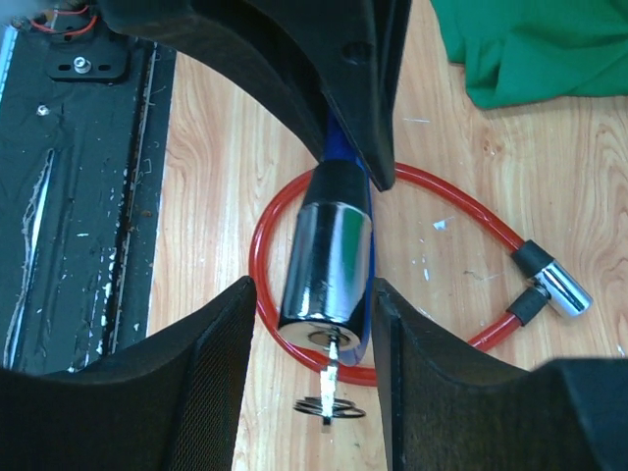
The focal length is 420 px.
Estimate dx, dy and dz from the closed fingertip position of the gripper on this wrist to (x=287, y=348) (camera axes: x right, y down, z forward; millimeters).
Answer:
(-18, 62, 154)

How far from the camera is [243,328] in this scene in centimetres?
12.9

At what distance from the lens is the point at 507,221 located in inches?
12.92

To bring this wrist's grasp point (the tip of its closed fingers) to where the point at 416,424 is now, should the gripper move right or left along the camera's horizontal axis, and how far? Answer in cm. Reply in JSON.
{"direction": "right", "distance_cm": 1.8}

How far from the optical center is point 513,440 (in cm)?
4.3

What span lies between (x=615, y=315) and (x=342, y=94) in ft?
0.989

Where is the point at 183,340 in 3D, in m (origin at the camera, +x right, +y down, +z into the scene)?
(-0.027, 0.022, 0.090)

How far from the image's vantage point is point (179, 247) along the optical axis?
1.099 ft

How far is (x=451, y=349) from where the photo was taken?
83 mm

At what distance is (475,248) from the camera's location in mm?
324

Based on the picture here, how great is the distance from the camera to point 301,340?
12.0cm

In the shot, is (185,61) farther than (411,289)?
Yes

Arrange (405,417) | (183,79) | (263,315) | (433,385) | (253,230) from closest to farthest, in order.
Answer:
(433,385) < (405,417) < (263,315) < (253,230) < (183,79)

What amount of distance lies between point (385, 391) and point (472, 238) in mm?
243

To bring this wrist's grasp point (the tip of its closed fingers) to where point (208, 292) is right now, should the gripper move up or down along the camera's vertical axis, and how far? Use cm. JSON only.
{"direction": "down", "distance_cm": 2.5}

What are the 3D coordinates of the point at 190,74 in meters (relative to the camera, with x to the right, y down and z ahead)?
(-0.109, -0.143, 0.376)

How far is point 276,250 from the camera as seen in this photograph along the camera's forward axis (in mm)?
331

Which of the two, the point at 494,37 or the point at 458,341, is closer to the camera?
the point at 458,341

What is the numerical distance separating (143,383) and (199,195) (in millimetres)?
297

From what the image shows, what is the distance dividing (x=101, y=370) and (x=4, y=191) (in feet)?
1.169

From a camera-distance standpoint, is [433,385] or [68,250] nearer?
[433,385]

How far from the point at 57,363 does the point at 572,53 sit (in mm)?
453

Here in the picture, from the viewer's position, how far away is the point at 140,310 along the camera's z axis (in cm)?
32.6

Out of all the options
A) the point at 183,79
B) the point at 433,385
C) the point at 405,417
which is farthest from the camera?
the point at 183,79

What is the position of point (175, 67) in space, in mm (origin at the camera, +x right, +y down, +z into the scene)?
(-124, -151, 380)

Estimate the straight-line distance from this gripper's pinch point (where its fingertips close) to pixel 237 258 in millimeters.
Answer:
190

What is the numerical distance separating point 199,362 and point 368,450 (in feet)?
0.811
